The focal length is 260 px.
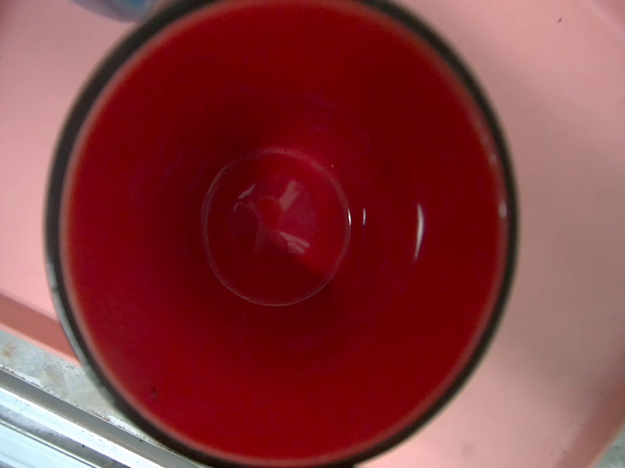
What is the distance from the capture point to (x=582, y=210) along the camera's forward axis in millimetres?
167

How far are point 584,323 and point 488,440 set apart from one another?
0.088 m

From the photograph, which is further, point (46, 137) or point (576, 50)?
point (576, 50)

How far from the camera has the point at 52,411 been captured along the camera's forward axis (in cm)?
12.2

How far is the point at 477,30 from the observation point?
145 millimetres

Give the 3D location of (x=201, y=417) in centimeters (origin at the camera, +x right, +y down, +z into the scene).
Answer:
(-2.5, 3.9, 5.5)

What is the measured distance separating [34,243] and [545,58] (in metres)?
0.266

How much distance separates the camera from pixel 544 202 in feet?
0.532

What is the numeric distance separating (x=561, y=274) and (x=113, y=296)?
0.219 meters

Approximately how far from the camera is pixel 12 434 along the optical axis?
0.390 ft

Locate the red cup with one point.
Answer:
(282,222)

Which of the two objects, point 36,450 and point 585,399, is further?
point 585,399

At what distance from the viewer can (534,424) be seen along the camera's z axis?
178 millimetres

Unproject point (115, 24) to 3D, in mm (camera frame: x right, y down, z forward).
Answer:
(-88, -88, 113)

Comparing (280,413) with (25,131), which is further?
(25,131)

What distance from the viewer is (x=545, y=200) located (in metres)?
0.162

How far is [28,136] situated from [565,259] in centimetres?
28.5

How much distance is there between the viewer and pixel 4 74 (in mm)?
105
